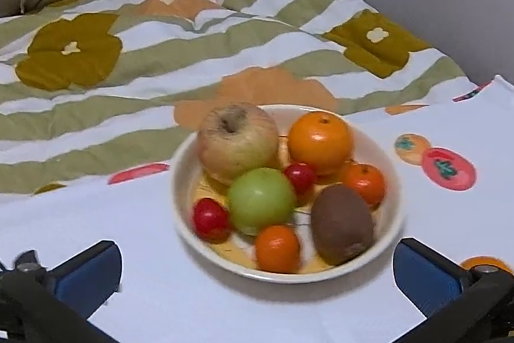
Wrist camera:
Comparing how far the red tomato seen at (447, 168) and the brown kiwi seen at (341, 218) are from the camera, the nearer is the brown kiwi.
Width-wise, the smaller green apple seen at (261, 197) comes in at 0.051 m.
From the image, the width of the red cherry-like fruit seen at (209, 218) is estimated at 0.028 m.
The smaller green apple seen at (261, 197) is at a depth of 0.318 m.
